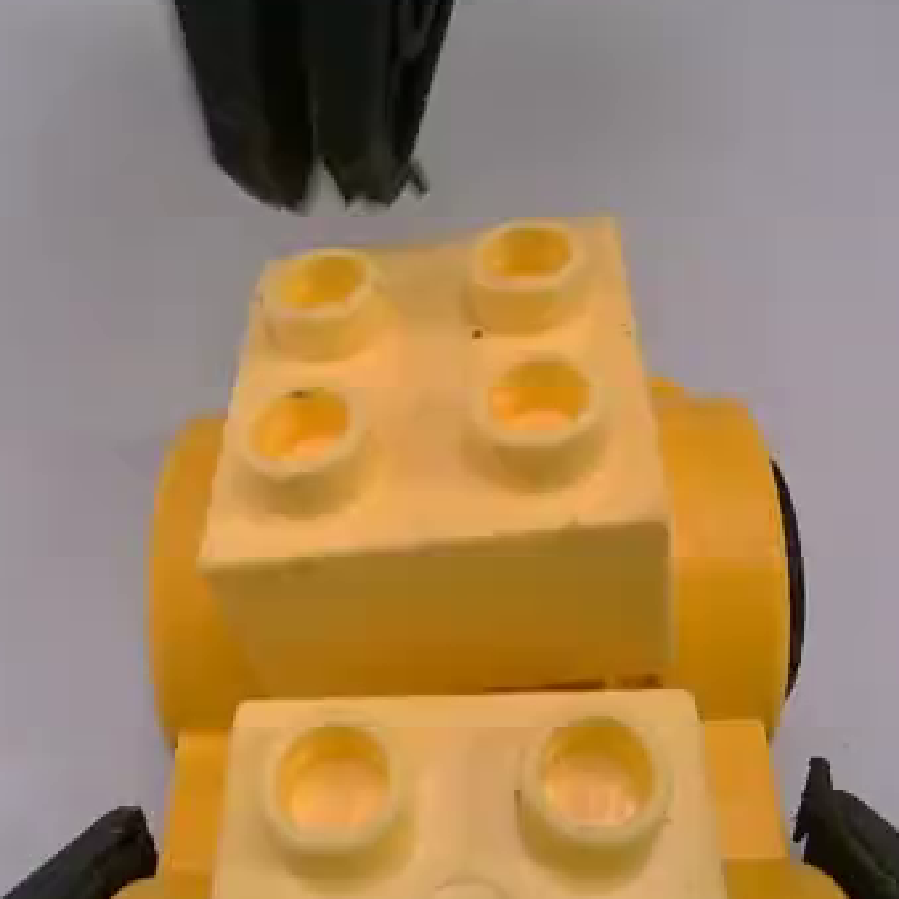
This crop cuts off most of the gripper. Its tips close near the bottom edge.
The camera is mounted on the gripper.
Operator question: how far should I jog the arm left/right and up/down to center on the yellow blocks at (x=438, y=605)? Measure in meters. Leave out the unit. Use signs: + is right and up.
[-0.003, 0.034]
